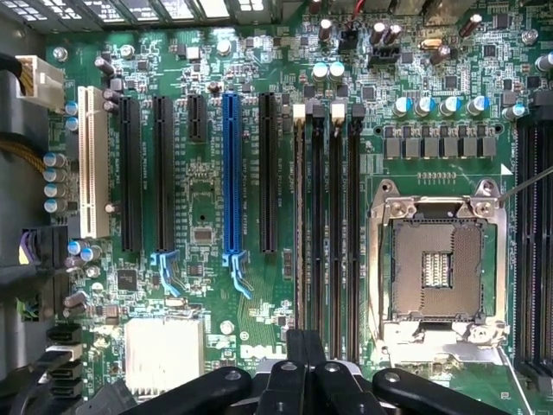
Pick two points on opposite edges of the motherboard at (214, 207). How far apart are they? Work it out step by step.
True size ≈ 27.5 cm
Opposite edges: (45, 207), (522, 207)
Size in pixels = 522 - 45 = 477 px
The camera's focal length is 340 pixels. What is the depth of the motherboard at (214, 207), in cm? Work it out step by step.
Depth = focal length · true size / size in pixels = 340 · 27.5 / 477 = 19.6 cm
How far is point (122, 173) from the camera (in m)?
0.197
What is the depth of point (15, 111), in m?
0.193
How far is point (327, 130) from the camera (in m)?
0.195
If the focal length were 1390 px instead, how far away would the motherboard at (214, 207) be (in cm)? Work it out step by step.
Depth = focal length · true size / size in pixels = 1390 · 27.5 / 477 = 80.1 cm
